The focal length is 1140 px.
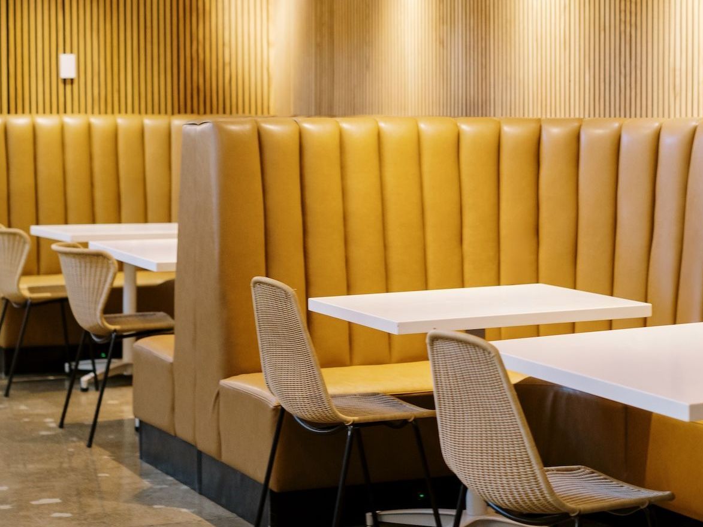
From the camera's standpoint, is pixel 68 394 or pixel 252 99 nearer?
pixel 68 394

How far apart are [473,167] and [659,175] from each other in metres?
0.75

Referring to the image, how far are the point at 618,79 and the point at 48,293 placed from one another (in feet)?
11.0

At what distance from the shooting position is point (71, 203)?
23.1 ft

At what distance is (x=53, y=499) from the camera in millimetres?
4218

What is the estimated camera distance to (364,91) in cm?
675

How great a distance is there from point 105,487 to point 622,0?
2815mm

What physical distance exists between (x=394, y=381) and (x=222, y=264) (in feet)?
2.47

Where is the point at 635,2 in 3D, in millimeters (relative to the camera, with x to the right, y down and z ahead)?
(1135, -1043, 4520)

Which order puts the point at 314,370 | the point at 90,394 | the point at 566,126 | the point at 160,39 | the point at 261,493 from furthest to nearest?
the point at 160,39 → the point at 90,394 → the point at 566,126 → the point at 261,493 → the point at 314,370

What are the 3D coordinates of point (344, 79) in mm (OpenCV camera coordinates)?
(-44, -1129, 6954)

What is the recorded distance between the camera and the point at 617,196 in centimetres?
444

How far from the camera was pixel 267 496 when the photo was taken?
12.6ft

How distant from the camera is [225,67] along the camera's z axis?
8.16m

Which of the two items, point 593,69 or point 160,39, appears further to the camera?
point 160,39

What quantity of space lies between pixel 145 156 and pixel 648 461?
4.43 m

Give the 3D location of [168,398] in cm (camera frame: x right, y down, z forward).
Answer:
(-73, 54, 453)

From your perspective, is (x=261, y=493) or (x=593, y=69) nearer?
(x=261, y=493)

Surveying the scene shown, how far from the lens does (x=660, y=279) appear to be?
4.24 m

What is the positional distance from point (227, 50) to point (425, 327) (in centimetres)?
536

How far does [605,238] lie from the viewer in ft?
14.7

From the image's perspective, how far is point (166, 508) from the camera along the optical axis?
410 centimetres

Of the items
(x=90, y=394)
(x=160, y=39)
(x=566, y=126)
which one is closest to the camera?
(x=566, y=126)
